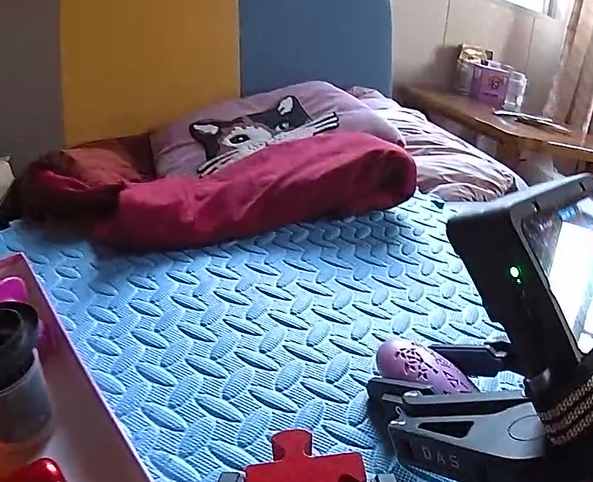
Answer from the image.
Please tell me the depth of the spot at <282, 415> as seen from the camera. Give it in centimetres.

24.4 centimetres

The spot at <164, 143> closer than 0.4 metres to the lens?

No

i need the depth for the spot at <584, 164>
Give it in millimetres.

1225 millimetres

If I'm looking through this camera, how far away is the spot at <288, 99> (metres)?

0.897 metres

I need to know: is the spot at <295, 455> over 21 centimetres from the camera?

No

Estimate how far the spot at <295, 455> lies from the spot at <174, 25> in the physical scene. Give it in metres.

0.996 metres

